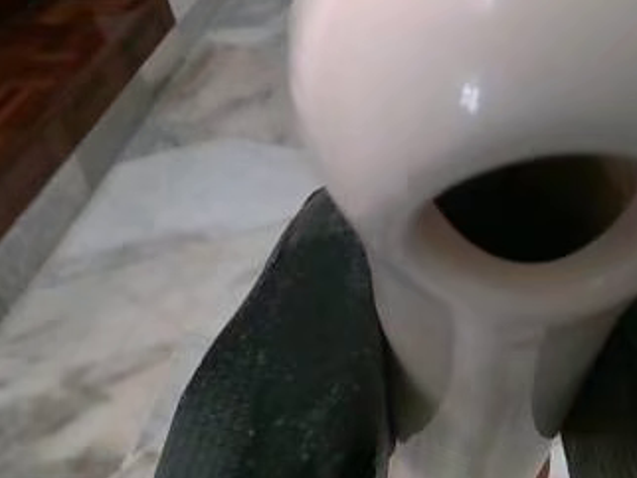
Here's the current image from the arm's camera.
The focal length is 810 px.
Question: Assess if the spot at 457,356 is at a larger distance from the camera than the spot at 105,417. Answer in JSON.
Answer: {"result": false}

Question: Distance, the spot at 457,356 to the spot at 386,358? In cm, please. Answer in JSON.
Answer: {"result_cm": 0.9}

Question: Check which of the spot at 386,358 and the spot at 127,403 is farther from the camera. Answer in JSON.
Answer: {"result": "spot at 127,403"}

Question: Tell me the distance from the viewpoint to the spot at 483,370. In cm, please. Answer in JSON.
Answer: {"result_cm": 6.8}

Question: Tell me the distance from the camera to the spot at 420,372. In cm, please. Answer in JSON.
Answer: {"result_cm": 7.2}

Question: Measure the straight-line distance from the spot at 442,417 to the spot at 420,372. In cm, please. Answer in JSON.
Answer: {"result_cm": 0.9}

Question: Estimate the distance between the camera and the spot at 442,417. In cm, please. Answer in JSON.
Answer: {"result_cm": 7.8}

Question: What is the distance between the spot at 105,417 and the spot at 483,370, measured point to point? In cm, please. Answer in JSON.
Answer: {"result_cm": 105.5}

